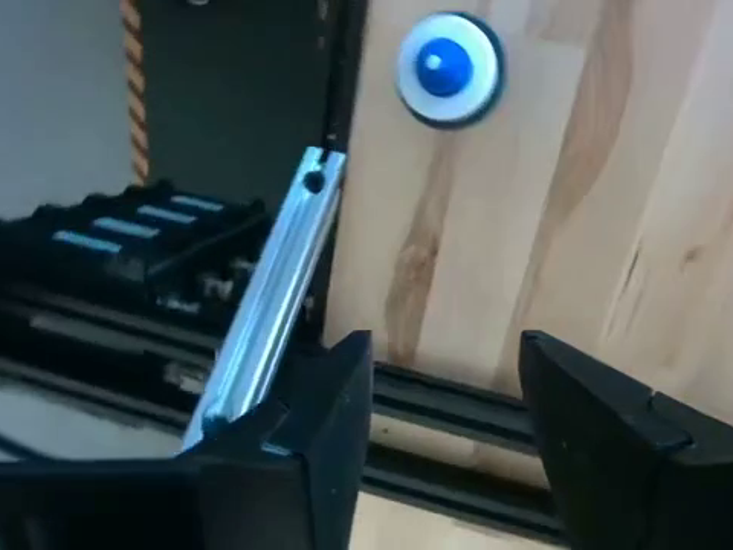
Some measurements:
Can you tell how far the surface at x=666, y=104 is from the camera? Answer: 19.6 cm.
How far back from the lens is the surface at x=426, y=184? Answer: 23.2 cm.
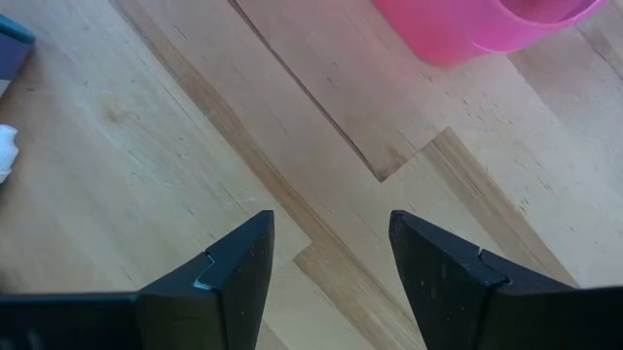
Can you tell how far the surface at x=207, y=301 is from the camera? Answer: 5.3 cm.
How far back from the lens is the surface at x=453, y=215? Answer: 15.5 cm.
